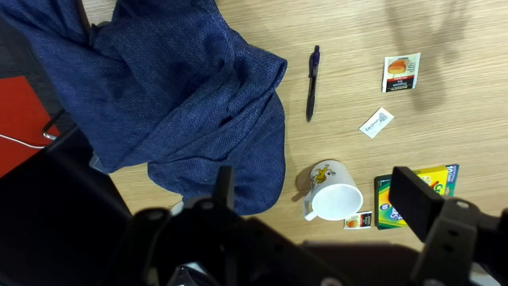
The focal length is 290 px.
Would the white card at column 380, row 119 have a bigger row number than the white mug in an image array where row 0 is the top? Answer in JSON.
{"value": "no"}
Turn the image a quarter turn counterclockwise. Which of the white mug or the white card at column 380, row 119 would then be further right? Answer in JSON.
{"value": "the white mug"}
Is the white mug closest to the left or right edge of the photo? Answer in JSON.
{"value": "right"}
